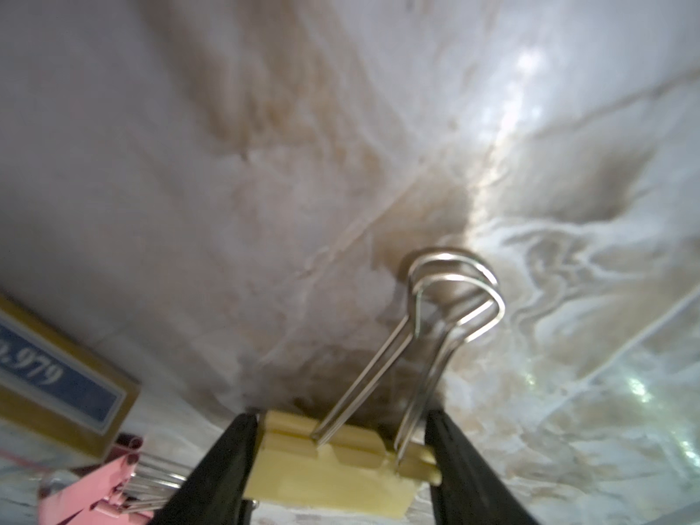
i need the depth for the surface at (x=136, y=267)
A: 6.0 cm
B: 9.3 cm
A
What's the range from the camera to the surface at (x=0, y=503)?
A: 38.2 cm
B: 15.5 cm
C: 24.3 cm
B
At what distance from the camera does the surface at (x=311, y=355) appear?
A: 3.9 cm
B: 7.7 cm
B
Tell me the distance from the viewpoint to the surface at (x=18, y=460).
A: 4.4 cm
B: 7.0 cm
B
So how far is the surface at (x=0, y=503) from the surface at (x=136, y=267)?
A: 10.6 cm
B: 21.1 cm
B
